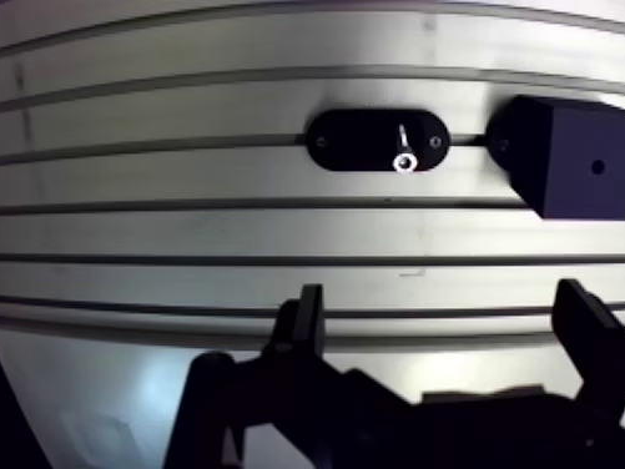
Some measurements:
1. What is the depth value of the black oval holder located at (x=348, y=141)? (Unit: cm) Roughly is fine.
33 cm
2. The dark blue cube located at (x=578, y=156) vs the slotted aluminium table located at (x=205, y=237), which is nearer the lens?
the dark blue cube
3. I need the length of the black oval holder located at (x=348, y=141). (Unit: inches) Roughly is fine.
4 in
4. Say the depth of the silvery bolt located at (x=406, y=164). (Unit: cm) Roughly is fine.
31 cm
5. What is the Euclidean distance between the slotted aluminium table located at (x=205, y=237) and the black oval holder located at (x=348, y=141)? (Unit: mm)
145 mm
